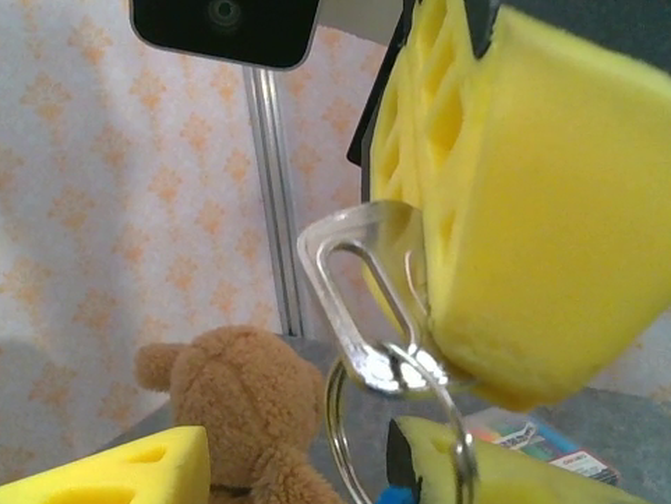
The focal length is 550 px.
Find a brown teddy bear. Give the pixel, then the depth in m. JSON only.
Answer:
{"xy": [236, 425], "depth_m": 0.352}

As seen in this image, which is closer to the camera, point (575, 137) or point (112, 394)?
point (575, 137)

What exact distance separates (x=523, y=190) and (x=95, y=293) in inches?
25.94

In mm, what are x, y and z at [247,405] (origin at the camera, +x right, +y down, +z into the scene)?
(-57, 100, 354)

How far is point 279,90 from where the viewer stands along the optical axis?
844 millimetres

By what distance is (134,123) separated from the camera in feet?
2.201

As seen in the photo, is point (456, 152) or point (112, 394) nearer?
point (456, 152)

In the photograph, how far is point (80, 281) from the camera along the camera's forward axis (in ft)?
2.035

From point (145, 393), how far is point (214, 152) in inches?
13.72

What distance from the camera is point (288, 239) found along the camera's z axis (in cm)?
90.1

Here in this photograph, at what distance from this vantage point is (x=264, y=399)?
13.96 inches

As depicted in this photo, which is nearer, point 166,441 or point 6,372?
point 166,441

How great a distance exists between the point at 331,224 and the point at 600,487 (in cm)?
4.6

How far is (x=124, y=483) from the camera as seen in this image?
69mm

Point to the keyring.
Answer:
(468, 473)

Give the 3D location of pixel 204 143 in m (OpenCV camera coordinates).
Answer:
(-0.188, -0.156, 0.773)

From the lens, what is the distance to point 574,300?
0.188 feet

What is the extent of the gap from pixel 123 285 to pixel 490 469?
662 mm

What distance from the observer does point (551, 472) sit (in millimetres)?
73

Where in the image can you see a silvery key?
(345, 285)
